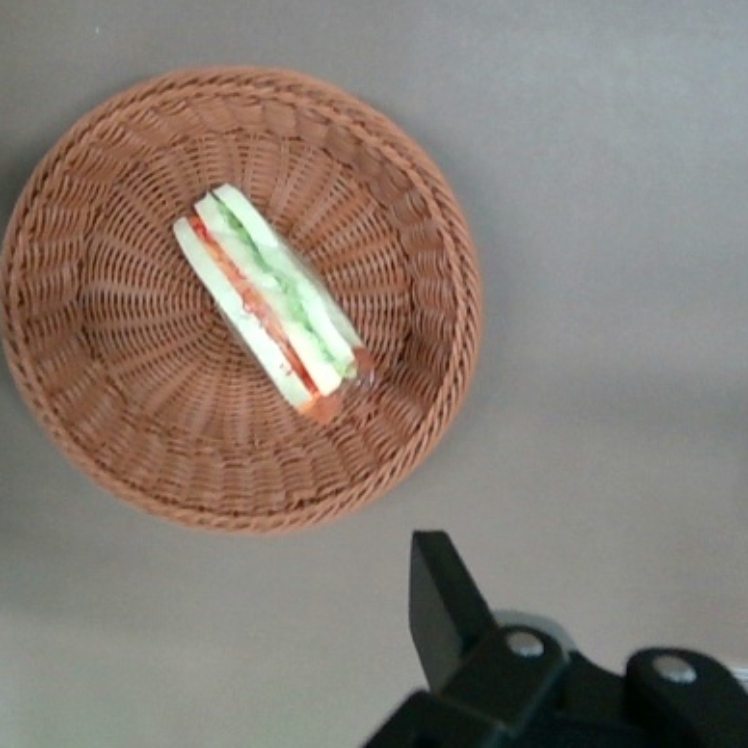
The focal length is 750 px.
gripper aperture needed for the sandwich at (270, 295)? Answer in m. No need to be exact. ~0.05m
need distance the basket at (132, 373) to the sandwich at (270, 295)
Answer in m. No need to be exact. ~0.15m
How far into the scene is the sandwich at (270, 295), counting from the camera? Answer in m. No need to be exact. ~0.41m
